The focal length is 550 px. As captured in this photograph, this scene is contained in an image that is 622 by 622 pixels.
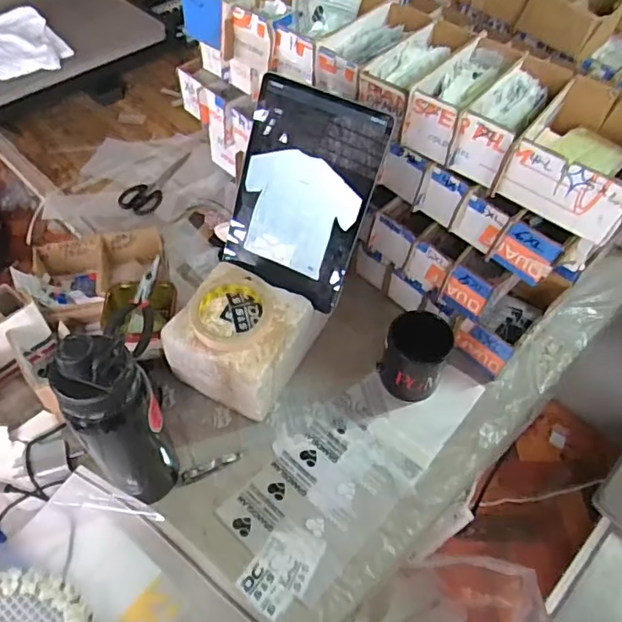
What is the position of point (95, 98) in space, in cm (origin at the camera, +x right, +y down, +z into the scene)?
(-44.7, -44.0, 113.5)

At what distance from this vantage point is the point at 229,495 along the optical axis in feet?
2.136

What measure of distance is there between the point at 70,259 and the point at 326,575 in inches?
21.77

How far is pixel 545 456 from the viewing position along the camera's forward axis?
4.931 ft

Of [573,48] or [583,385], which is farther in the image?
[583,385]

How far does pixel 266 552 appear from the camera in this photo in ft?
2.017

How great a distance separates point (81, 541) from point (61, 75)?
841mm

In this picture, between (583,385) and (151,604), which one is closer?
(151,604)

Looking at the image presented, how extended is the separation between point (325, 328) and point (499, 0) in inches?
22.28

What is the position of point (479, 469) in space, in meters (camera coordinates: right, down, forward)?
(0.212, 0.199, 0.687)

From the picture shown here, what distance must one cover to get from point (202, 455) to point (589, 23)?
2.542 feet

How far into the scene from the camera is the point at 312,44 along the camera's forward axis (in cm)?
63.8

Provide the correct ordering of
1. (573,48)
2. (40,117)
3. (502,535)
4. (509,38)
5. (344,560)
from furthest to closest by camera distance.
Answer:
(502,535) > (40,117) > (509,38) > (573,48) > (344,560)

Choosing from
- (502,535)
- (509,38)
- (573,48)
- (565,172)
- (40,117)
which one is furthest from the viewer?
(502,535)

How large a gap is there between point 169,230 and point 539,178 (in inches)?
22.18

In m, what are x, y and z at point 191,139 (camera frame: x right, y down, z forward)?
(-0.233, -0.335, 1.066)

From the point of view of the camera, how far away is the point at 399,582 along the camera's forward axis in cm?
88.4

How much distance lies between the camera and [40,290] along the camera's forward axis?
0.747 m

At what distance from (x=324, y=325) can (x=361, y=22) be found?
39.8 cm

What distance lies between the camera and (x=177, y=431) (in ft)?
2.274

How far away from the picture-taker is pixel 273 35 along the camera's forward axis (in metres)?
0.676

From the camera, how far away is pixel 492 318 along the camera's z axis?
79.6 cm

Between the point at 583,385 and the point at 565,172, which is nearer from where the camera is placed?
the point at 565,172
